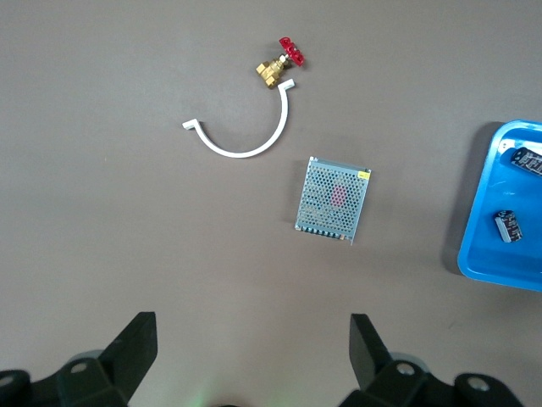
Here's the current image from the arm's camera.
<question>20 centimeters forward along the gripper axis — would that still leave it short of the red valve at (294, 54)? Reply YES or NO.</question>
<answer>YES.</answer>
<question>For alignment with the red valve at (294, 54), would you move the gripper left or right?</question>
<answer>Hmm, right.</answer>
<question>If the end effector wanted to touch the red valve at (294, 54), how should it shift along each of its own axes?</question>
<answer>The gripper should go 4.1 centimeters to the right, 26.4 centimeters up and 35.8 centimeters forward.</answer>
